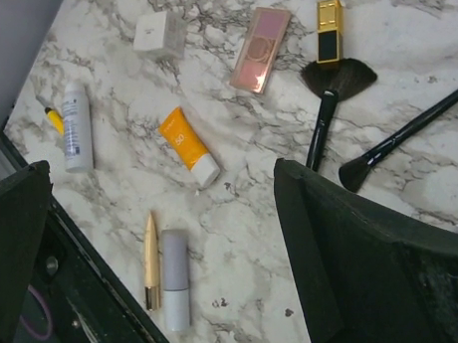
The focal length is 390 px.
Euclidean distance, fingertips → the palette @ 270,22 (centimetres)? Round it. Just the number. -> 37
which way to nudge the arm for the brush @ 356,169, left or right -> right
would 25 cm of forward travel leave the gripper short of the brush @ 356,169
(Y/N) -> N
